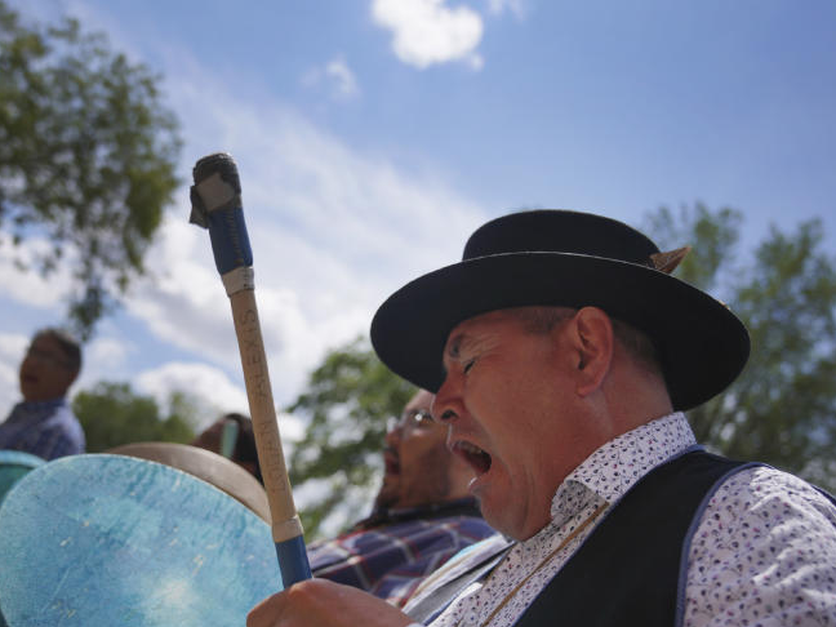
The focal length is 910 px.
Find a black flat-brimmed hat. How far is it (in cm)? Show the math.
Position in the image: (573, 283)
Edge pixels: (385, 301), (741, 321)
Size in the image = sqrt((741 - 385)**2 + (321 - 301)**2) = 357 px
Actual size ~ 36.2 cm
Distance from the camera = focal length * actual size / size in the image = 910 * 36.2 / 357 = 92.3 cm
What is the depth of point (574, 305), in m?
0.90
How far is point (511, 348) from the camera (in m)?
0.90
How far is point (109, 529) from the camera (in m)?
0.90
